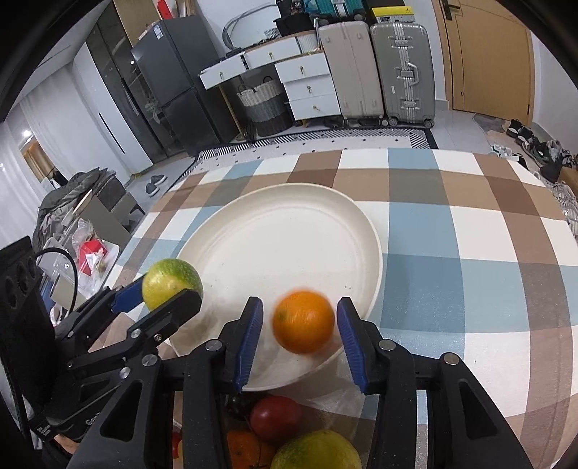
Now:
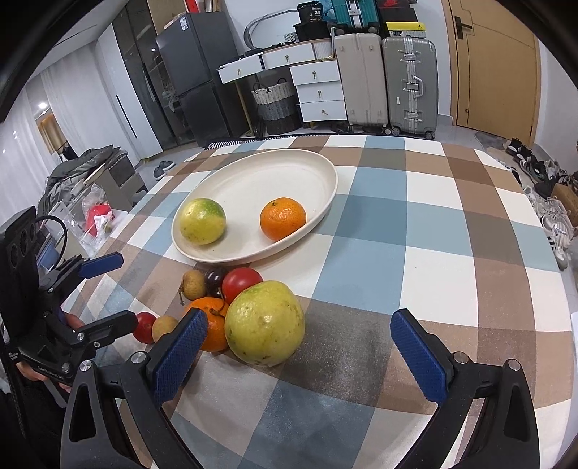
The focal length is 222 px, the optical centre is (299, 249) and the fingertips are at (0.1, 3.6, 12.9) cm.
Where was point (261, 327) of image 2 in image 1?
out of view
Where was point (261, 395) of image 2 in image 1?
out of view
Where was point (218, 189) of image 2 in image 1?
[211, 245]
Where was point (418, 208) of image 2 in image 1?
[473, 270]
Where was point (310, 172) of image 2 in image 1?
[329, 216]
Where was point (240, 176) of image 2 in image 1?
[236, 224]
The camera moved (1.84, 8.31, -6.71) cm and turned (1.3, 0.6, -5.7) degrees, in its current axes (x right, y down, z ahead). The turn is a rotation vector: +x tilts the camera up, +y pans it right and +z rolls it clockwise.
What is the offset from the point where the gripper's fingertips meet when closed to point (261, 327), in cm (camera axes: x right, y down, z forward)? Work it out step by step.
Same point in image 1: out of view, so can't triangulate
Estimated depth ≈ 12.0 cm
Right of the camera ≈ -2.2 cm
Down from the camera ≈ 4.5 cm
Offset = (right, down, depth) - fingertips = (-2.2, 4.5, 12.0) - (0.1, 3.6, 12.9) = (-2.3, 0.9, -0.9) cm
Is that point where the fingertips would close? maybe
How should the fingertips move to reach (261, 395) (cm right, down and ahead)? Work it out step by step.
Same point in image 1: out of view, so can't triangulate
Estimated depth ≈ 13.4 cm
Right of the camera ≈ -2.8 cm
Down from the camera ≈ 10.6 cm
Offset = (right, down, depth) - fingertips = (-2.8, 10.6, 13.4) - (0.1, 3.6, 12.9) = (-2.9, 7.0, 0.5) cm
Is that point where the fingertips would close? no
